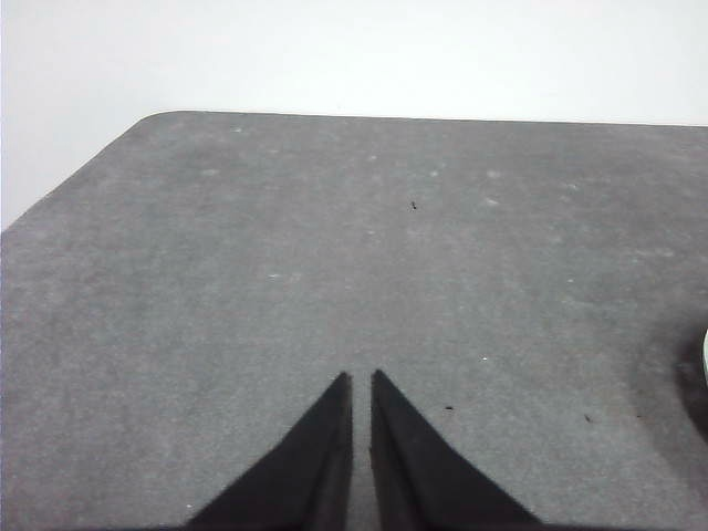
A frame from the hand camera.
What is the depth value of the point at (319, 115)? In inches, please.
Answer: 28.2 in
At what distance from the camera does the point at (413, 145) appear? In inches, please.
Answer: 24.5 in
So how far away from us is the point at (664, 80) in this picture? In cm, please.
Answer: 69.1 cm
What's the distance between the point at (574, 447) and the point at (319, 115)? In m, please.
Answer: 0.579 m
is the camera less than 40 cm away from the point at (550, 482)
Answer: yes
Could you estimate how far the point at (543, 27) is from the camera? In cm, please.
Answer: 65.4 cm
